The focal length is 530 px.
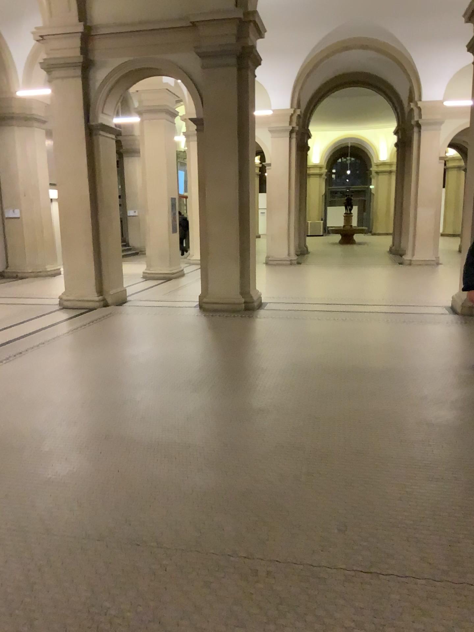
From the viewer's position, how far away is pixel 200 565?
8.16 feet

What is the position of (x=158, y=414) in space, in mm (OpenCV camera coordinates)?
(-644, 873, 4340)

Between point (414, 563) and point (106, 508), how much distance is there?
5.43ft

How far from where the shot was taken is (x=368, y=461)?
11.4 feet

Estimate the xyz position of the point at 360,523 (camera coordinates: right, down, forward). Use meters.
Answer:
(0.66, 1.14, 2.80)

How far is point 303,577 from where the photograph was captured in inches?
94.3

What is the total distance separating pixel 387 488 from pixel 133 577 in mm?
1568

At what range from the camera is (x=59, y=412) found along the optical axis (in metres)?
4.41

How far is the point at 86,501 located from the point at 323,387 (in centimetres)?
253

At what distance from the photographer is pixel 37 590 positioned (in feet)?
7.63

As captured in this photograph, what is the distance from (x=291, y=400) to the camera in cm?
462

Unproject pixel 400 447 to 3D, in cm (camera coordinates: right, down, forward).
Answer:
(115, 97, 369)

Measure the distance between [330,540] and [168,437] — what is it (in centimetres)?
161

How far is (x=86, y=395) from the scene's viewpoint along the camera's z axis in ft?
15.7

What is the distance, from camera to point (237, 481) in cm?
326

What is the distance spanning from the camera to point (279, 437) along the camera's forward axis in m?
3.89
